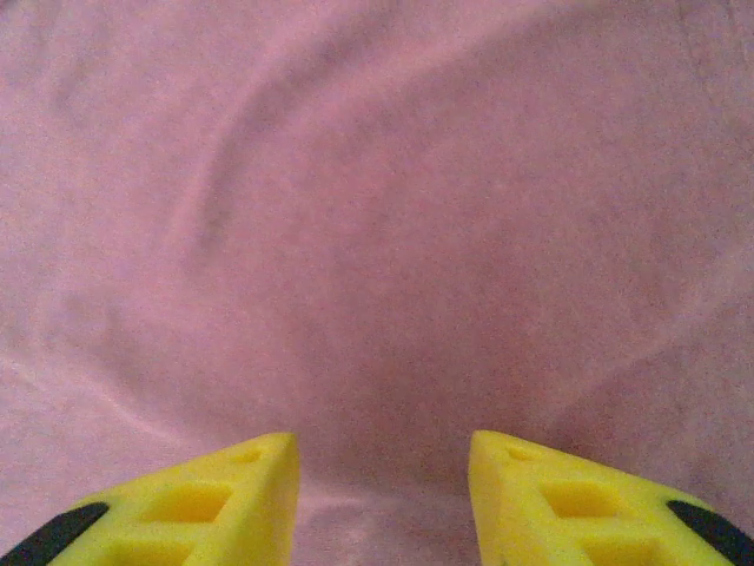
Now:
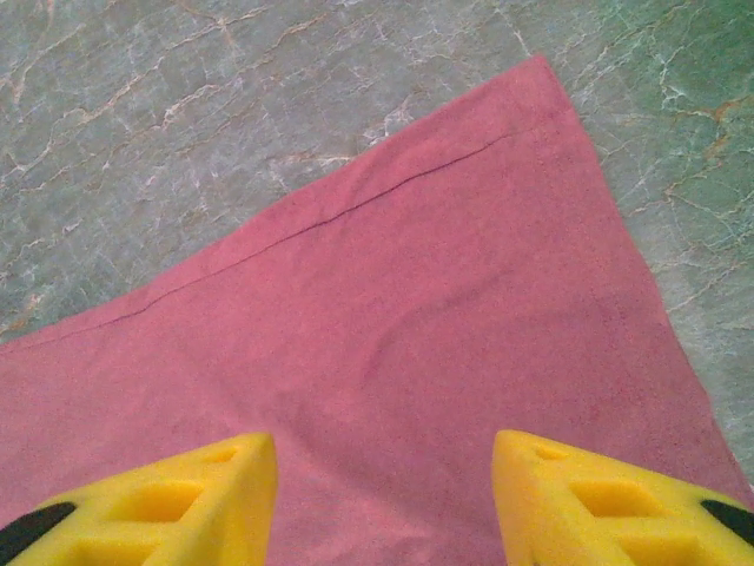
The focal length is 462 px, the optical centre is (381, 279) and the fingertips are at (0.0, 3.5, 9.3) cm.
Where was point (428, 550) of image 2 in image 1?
[372, 526]
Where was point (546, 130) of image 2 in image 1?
out of view
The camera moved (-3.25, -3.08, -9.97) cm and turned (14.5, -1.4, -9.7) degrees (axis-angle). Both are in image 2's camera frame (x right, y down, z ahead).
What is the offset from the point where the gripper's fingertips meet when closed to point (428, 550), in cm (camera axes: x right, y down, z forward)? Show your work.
Match in image 1: (372, 526)
Lens distortion: small
Corrected for the turn = (372, 526) rotated by (-14.5, 1.4, 9.7) degrees = (322, 698)
Shift in y = 698 - 550 = 148 px
Pixels from centre = 698 - 279 = 419 px
Depth = (focal length * move down - pixels from centre * move ahead) / shift = (462 * (-3.08) - 419 * (-9.97)) / 148 = (-1422.96 - (-4177.43)) / 148 = 2754.47 / 148 = 18.6 cm
Right of the camera = (x - centre x) * depth / focal length = (428 - 381) * 18.6 / 462 = 1.9 cm
Down from the camera = (y - centre y) * depth / focal length = (550 - 279) * 18.6 / 462 = 10.9 cm
From the fingertips = (right, down, depth) - fingertips = (1.9, 10.9, 18.6) - (0.0, 3.5, 9.3) = (1.9, 7.4, 9.3) cm
Between the fingers? no
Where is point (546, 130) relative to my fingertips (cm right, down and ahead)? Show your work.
Match in image 1: out of view, so can't triangulate
Estimated depth ~ 20.6 cm
Right of the camera = (x - centre x) * depth / focal length = (546 - 381) * 20.6 / 462 = 7.4 cm
Down from the camera = (y - centre y) * depth / focal length = (130 - 279) * 20.6 / 462 = -6.6 cm
From the fingertips = (right, down, depth) - fingertips = (7.4, -6.6, 20.6) - (0.0, 3.5, 9.3) = (7.4, -10.1, 11.3) cm
Between the fingers? no
